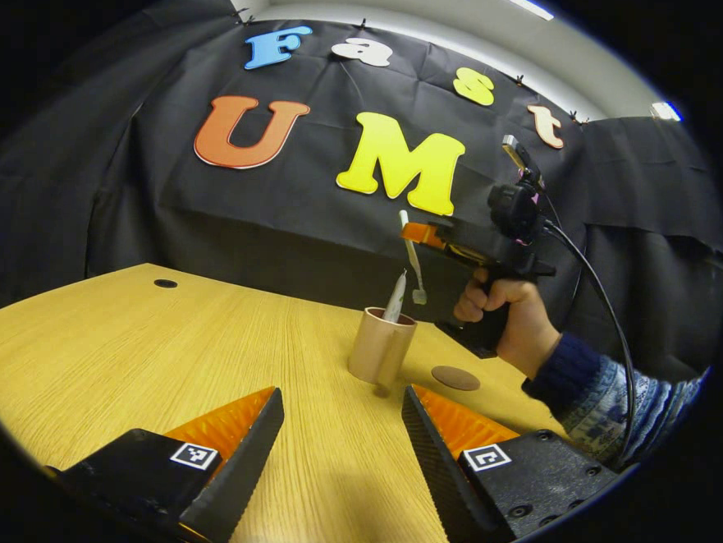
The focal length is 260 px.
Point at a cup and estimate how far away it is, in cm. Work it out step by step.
Position in the image: (381, 343)
Edge pixels: (355, 339), (404, 356)
Size in pixels = sqrt((404 - 355)**2 + (356 - 339)**2) = 52 px
Real size ~ 6.7 cm
Depth = focal length * real size / size in pixels = 260 * 6.7 / 52 = 33.5 cm
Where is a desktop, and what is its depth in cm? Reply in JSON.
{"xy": [139, 352], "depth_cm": 22.1}
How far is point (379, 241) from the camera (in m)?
0.689
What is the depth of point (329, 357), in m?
0.377
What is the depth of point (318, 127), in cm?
62.4
